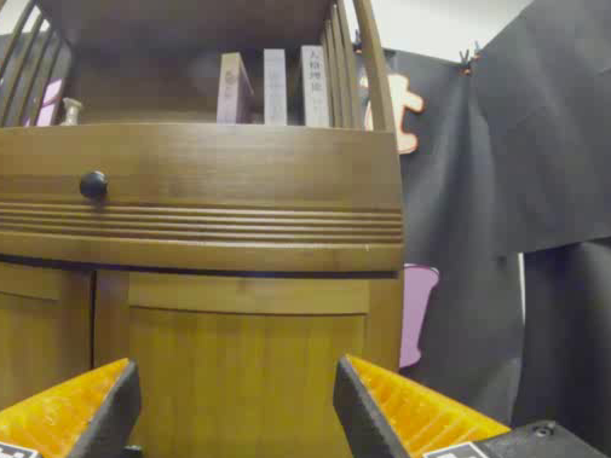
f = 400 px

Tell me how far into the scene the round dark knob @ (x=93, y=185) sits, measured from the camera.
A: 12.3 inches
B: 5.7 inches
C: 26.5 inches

A

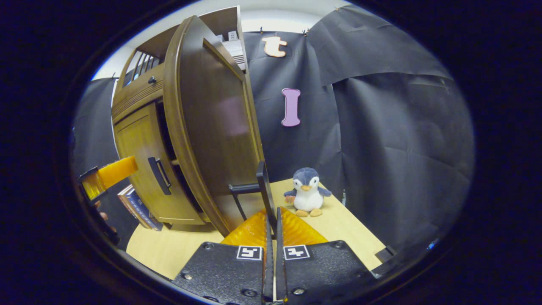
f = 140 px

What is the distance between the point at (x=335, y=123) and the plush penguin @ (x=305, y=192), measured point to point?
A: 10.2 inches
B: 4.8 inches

B

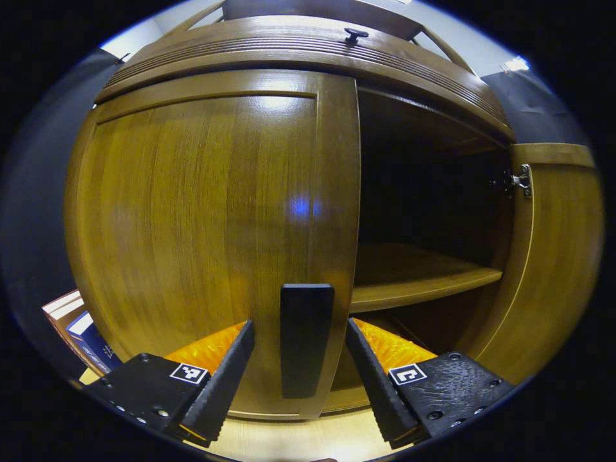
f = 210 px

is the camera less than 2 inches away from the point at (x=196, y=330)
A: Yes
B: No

B

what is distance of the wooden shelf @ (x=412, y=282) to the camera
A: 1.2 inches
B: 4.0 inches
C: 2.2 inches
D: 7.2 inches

D

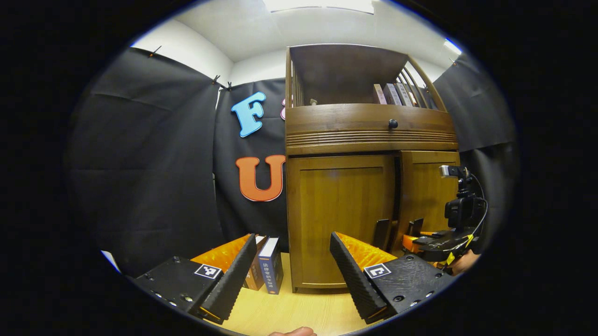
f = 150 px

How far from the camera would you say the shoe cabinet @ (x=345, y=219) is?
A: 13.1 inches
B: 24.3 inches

A

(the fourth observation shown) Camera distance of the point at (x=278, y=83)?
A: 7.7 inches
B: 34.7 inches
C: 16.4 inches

B

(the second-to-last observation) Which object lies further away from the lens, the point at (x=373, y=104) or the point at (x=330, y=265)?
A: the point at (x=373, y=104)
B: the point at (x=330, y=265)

A

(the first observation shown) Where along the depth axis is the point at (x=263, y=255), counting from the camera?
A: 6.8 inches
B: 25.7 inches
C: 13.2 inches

C

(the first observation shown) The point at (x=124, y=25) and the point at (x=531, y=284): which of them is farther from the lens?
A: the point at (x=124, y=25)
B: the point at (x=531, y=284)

B

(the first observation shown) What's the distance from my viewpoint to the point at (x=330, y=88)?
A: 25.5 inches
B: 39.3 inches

A

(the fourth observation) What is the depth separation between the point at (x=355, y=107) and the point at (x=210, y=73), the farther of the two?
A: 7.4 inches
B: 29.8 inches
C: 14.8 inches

B

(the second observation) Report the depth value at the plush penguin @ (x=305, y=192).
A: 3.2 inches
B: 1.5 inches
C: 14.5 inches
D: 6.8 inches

A

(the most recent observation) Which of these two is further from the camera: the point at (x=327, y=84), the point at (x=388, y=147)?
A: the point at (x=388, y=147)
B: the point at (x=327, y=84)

B

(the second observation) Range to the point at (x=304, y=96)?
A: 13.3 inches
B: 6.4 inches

B

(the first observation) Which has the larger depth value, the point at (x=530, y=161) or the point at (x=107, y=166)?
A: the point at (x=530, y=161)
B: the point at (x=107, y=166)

A

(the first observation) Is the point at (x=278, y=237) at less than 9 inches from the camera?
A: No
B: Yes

A

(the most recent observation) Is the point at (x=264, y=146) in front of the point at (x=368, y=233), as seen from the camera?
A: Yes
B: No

B

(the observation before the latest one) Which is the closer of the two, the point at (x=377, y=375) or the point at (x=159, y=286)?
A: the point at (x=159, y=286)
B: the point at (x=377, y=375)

B

